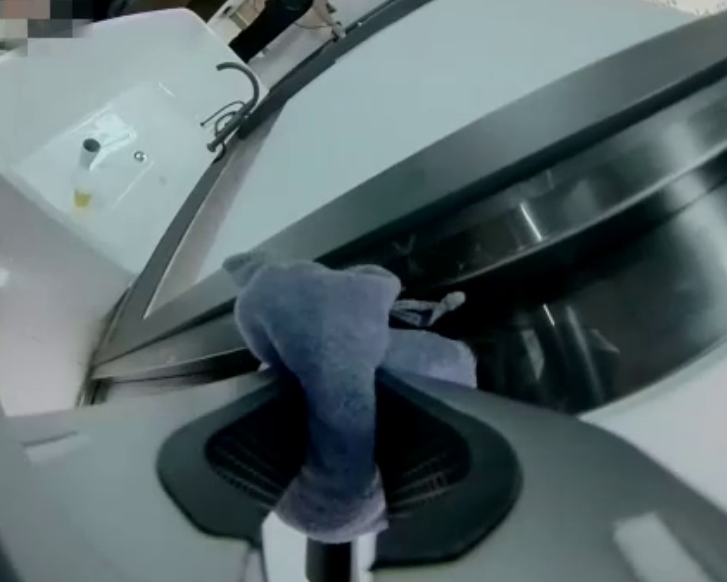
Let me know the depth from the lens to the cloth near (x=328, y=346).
9.7 cm
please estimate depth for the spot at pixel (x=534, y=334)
13.5 cm
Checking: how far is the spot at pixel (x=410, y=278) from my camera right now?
15.6 cm
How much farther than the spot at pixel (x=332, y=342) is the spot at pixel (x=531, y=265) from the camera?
3.0 cm
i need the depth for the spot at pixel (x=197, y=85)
99.4 cm
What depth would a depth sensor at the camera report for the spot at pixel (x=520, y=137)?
13.1 cm
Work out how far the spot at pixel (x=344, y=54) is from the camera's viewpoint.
110.2 cm
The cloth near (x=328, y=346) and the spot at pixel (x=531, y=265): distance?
11.1 cm
